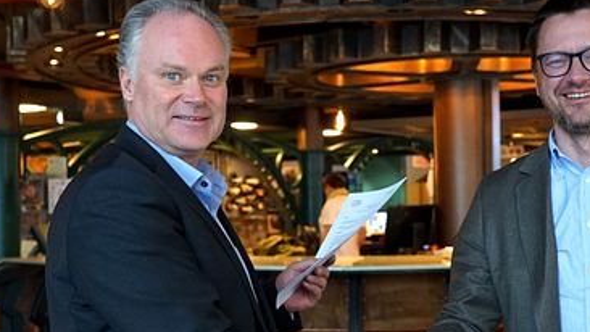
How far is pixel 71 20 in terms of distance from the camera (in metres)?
6.13

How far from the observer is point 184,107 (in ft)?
6.21

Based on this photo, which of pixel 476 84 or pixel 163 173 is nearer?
pixel 163 173

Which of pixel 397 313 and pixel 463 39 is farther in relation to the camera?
pixel 463 39

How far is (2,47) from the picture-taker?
37.2 ft

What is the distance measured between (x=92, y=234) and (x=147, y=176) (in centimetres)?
15

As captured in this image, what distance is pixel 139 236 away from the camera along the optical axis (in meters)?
1.71

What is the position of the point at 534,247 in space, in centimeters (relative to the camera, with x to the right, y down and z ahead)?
(56, 19, 210)

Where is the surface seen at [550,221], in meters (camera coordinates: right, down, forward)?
(0.59, 0.13, 2.08)

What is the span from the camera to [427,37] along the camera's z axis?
6368 millimetres

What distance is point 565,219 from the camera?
6.94 feet

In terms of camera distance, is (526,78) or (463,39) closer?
(463,39)

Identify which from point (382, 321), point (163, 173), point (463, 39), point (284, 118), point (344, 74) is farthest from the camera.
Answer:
point (284, 118)

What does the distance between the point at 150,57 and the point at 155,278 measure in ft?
1.54

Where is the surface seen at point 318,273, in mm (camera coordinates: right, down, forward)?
(61, 276, 2371)

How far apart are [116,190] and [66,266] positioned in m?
0.18

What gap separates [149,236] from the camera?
5.63ft

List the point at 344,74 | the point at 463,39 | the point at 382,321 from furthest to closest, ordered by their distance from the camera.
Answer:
the point at 344,74 → the point at 463,39 → the point at 382,321

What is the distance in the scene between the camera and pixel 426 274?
535 centimetres

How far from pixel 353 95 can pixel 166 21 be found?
8.27m

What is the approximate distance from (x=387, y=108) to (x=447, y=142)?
864 centimetres

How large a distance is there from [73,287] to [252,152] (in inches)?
548

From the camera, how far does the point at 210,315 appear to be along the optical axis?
5.60 feet
